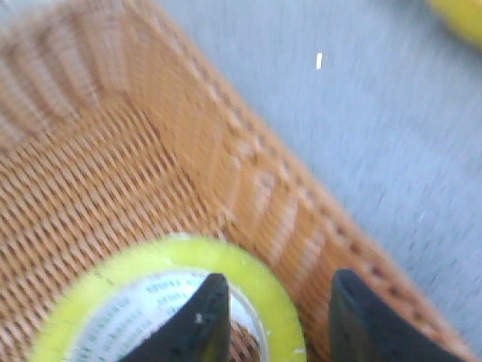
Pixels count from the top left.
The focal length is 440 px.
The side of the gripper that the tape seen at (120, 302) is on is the left.
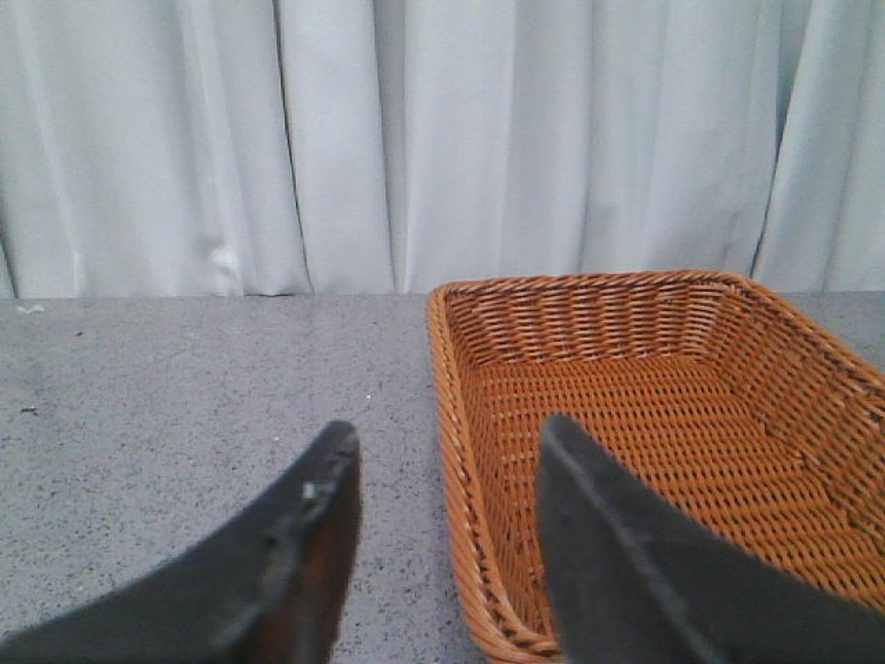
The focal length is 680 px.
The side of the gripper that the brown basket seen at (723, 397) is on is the right.
